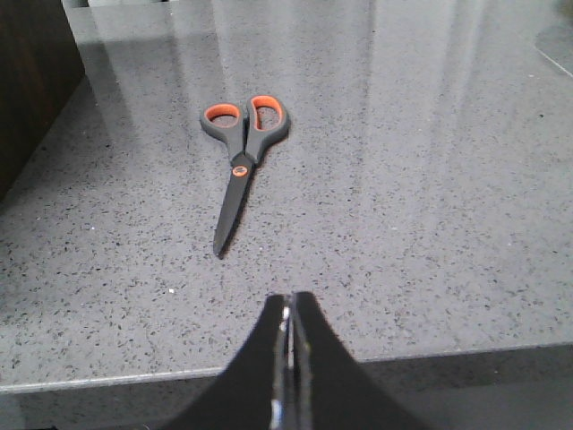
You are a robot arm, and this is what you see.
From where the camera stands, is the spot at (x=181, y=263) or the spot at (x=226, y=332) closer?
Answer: The spot at (x=226, y=332) is in front.
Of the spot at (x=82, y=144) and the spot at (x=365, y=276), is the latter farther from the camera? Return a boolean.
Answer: False
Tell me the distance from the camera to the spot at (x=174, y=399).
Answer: It's about 22.6 cm away.
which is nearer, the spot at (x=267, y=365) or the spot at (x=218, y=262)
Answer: The spot at (x=267, y=365) is closer to the camera.
